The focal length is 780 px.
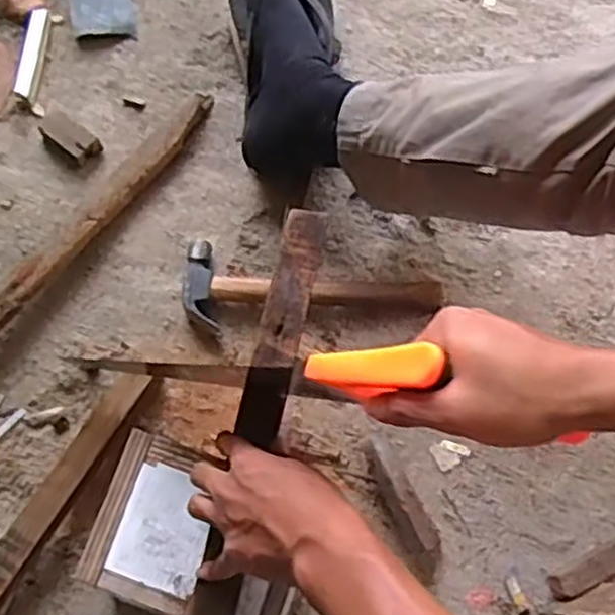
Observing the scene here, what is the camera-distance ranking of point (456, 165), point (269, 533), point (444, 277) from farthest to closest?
point (444, 277) → point (456, 165) → point (269, 533)

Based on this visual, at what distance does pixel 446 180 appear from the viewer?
63.4 cm

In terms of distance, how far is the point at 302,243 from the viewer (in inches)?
24.18

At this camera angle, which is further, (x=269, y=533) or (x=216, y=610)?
(x=216, y=610)

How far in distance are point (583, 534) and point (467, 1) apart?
58.1cm

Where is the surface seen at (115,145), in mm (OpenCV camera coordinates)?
(-202, -170, 825)

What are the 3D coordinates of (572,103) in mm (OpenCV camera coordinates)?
(189, -146, 561)

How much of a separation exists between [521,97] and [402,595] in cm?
38.0

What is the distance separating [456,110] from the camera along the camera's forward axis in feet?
2.032

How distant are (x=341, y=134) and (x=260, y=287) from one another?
161 millimetres

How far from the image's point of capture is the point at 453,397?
39.3cm

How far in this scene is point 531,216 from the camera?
62.7 centimetres

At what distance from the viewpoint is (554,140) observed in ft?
1.848

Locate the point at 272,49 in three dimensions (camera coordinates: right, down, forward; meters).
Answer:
(-0.034, -0.244, 0.747)

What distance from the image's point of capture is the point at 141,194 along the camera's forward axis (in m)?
0.793

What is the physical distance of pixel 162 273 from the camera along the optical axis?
0.770 metres

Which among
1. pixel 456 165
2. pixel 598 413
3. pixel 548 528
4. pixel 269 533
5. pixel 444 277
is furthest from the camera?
pixel 444 277

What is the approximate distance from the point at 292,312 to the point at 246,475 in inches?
5.89

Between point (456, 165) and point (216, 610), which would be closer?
point (216, 610)

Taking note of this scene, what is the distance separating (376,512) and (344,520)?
25.0 centimetres

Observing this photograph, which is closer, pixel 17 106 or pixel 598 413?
pixel 598 413

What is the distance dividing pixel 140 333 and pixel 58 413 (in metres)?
0.106

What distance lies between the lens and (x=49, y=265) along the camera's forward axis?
73.7cm
